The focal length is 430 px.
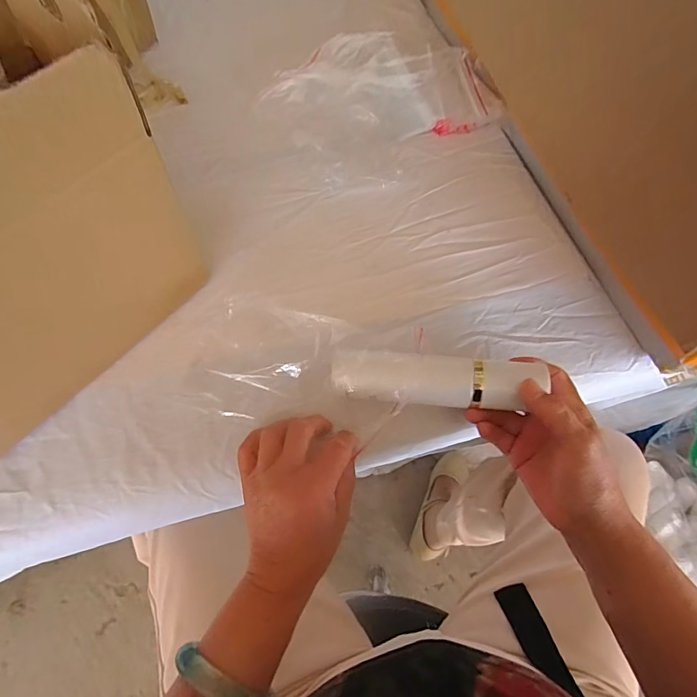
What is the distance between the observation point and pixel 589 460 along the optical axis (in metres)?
0.299

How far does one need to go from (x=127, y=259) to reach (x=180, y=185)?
0.165 metres

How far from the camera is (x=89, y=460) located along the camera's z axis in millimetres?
344

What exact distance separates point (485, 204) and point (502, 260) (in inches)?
3.00

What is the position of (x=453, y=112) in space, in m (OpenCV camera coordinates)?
(0.123, -0.277, 0.503)

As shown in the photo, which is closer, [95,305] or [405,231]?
[95,305]

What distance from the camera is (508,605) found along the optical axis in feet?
1.429

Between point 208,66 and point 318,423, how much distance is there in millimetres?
510

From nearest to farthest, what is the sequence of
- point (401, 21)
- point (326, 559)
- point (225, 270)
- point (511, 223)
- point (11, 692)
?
point (326, 559) → point (225, 270) → point (511, 223) → point (401, 21) → point (11, 692)

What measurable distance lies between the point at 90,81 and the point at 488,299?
1.157ft

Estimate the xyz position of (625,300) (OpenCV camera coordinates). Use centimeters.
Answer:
(27.5, -4.8, 42.5)

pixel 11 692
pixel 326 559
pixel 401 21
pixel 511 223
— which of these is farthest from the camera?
pixel 11 692

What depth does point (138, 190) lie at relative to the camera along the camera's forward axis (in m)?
0.290

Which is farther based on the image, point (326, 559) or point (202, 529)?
point (202, 529)

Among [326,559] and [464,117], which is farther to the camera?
[464,117]

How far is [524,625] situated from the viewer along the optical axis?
0.417m

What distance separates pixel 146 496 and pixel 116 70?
0.291 m

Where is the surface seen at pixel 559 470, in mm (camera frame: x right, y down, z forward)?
(155, 89, 313)

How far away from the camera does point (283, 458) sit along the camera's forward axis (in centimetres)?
30.9

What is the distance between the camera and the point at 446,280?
0.428 meters

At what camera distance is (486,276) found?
0.435 meters

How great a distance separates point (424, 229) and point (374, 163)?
0.104 m

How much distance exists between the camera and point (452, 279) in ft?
1.409
